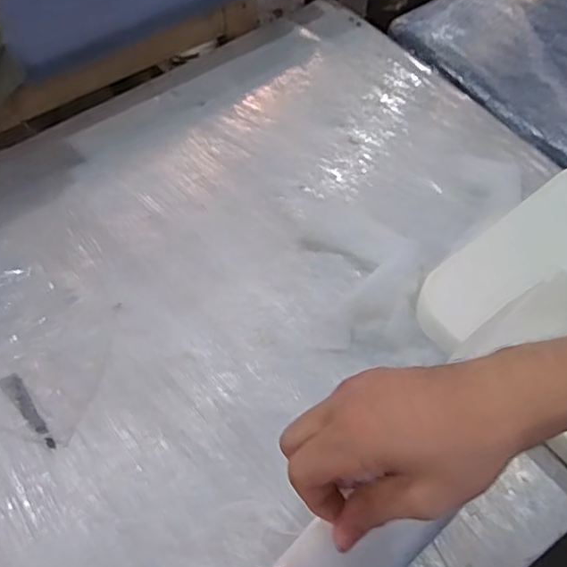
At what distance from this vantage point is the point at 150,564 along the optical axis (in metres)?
0.730

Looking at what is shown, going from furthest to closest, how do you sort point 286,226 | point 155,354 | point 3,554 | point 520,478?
point 286,226 → point 155,354 → point 520,478 → point 3,554

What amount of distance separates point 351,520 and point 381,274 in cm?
71.1

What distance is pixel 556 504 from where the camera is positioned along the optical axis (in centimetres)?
78.5

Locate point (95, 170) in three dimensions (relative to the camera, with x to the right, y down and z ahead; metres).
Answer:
(-0.366, -0.203, 1.142)

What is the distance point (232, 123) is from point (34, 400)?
0.693m

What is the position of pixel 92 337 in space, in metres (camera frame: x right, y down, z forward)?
(-0.328, 0.099, 0.948)

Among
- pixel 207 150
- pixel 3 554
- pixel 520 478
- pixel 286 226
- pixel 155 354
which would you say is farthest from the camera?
pixel 207 150

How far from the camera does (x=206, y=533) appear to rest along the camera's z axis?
0.757 metres

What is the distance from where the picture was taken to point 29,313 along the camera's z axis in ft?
3.147

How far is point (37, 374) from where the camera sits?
890 mm

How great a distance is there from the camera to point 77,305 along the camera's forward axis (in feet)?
3.223

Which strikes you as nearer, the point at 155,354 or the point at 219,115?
the point at 155,354

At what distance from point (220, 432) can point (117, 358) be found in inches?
8.77

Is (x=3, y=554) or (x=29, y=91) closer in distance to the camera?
(x=3, y=554)

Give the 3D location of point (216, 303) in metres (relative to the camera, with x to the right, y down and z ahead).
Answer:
(-0.121, 0.044, 1.000)

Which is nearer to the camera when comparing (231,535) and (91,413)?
(231,535)

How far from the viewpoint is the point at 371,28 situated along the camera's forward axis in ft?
4.665

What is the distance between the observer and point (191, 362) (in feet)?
3.048

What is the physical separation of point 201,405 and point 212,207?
1.332 ft

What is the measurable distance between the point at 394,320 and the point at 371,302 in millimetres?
52

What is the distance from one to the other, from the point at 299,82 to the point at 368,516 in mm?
1173

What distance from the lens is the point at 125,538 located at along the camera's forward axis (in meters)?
0.751
